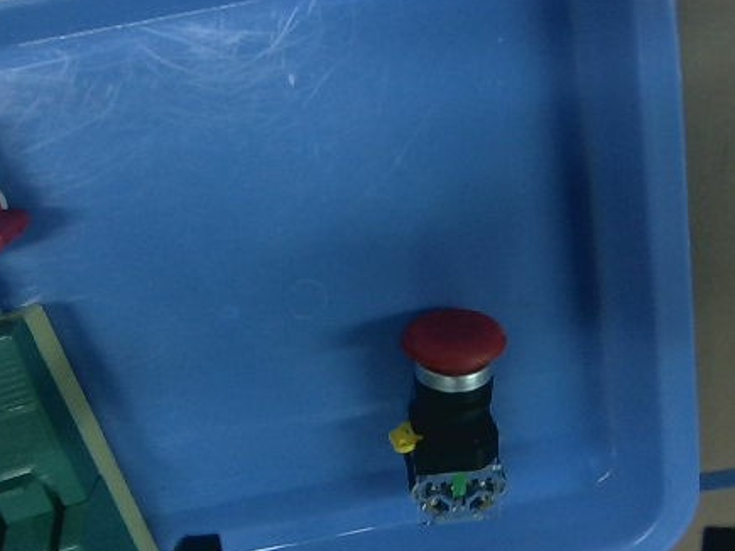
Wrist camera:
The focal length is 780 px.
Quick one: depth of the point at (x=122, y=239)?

265 millimetres

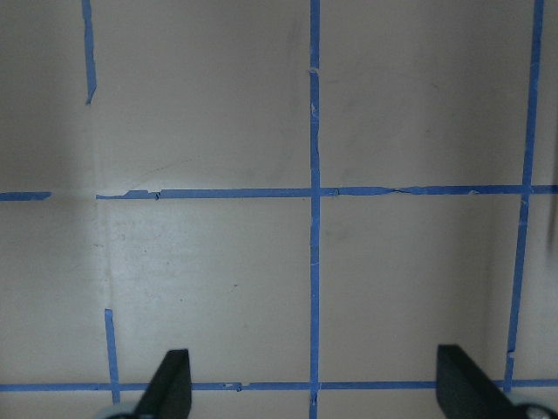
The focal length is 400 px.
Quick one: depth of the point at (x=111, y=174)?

455 millimetres

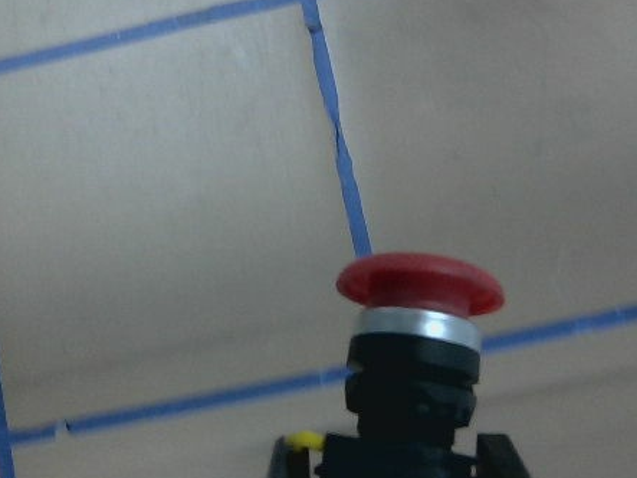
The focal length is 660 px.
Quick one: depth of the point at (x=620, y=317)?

371 millimetres

